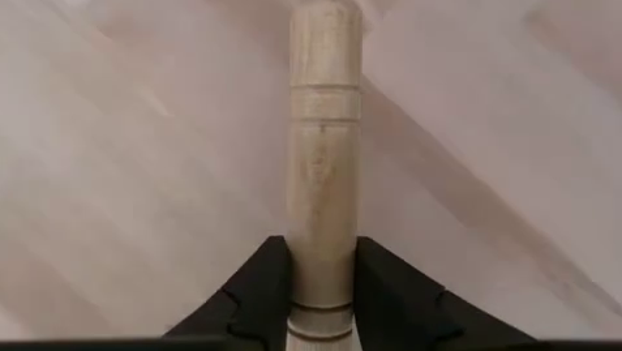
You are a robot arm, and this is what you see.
[request] Estimate how far point (562, 22) lies from the wooden handle near (321, 274) in the physical scene. In mm, please.
[reply] 115 millimeters
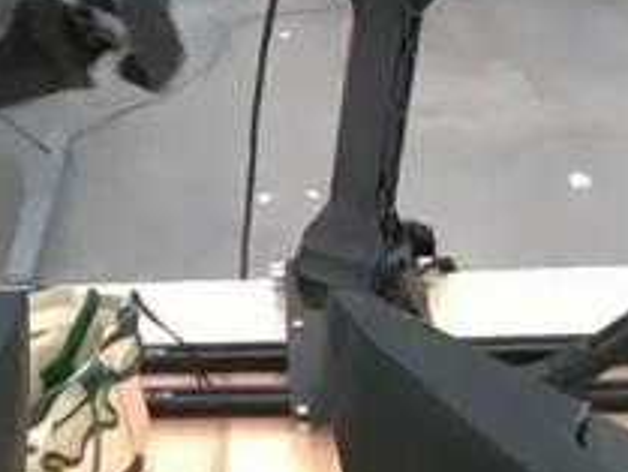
[request] Estimate how far point (298, 214) lies from point (353, 70) in the physical scene. In mm, please.
[reply] 1936 millimeters
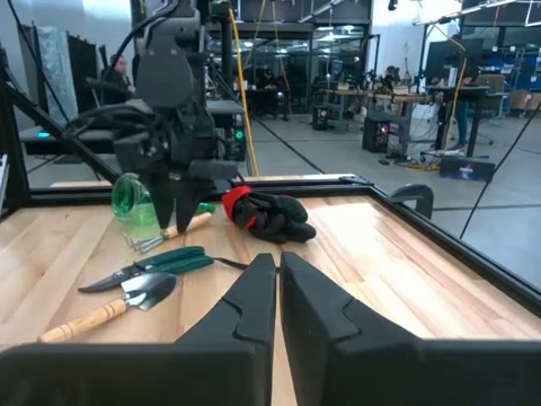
[request] Estimate how far point (454, 177) lies from point (480, 32) in the physical scene. In mm, please.
[reply] 2892 millimeters
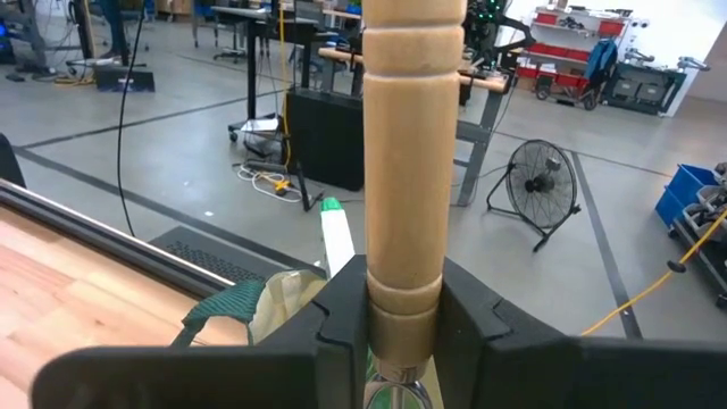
[request] Estimate how far the green spray bottle near (335, 234) lies from the wooden-handled mini rake near (411, 135) in the physical scene. In mm, please.
[reply] 143 millimeters
